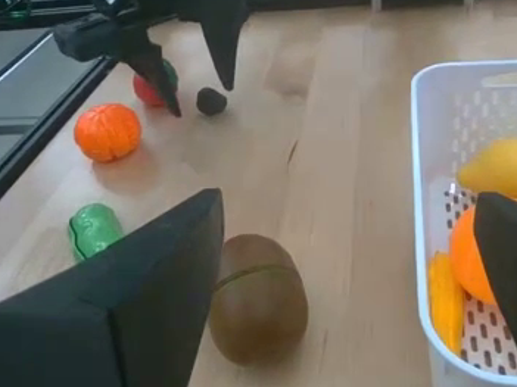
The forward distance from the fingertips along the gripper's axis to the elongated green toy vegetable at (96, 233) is 6.3 inches.
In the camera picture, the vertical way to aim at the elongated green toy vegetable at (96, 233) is down.
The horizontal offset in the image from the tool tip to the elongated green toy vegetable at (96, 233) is 5.4 inches to the left.
